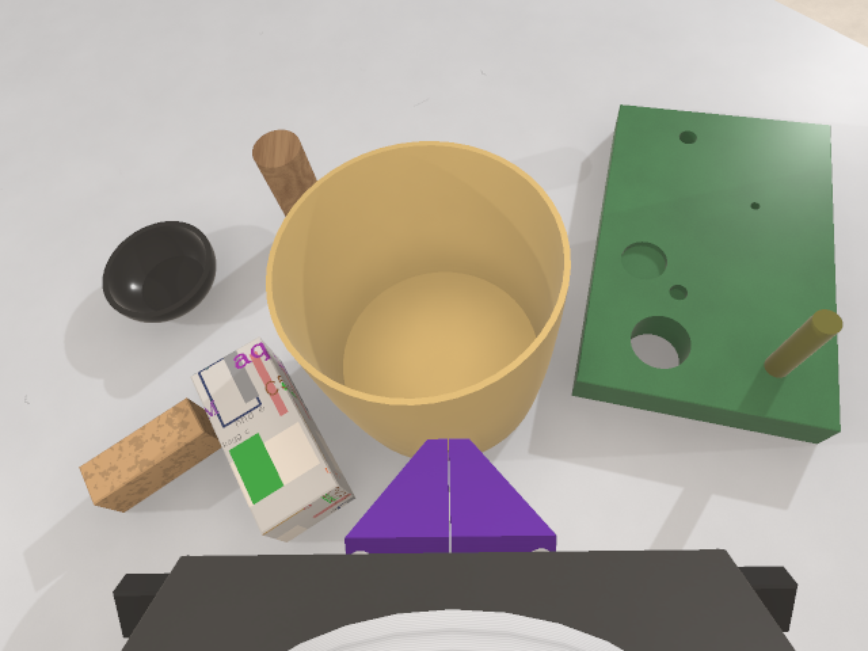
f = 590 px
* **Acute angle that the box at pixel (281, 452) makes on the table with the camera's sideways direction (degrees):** 58
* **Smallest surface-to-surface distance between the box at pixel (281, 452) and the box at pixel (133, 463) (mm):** 7
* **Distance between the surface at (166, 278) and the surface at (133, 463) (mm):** 126
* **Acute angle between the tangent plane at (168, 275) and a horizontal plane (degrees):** 0
